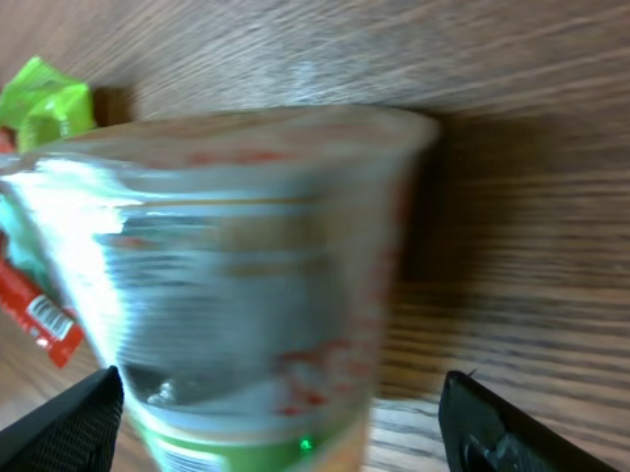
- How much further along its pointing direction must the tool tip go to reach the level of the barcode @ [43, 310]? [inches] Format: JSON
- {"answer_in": 6.3}
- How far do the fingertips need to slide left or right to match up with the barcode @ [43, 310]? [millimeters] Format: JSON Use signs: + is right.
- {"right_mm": -156}
